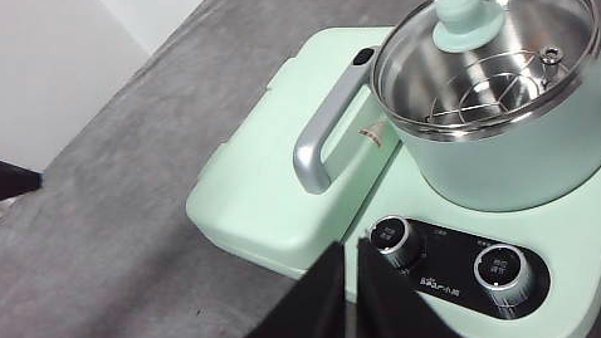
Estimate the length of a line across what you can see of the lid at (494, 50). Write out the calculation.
Actual span ≈ 15.2 cm
Opposite edges: (380, 100), (593, 8)
Span in the image = √((593 - 380)² + (100 - 8)²) = 232 px
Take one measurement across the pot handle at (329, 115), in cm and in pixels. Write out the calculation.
Actual span ≈ 10.8 cm
Opposite edges: (304, 186), (348, 66)
Span in the image = √((348 - 304)² + (186 - 66)²) = 128 px
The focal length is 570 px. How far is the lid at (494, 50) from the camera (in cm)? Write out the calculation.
Depth = focal length × actual span / span in the image = 570 × 15.2 / 232 = 37.3 cm
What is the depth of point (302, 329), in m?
0.084
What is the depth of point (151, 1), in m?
1.479
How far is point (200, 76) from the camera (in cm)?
87.0
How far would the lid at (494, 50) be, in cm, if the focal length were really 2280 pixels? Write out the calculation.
Depth = focal length × actual span / span in the image = 2280 × 15.2 / 232 = 149.4 cm
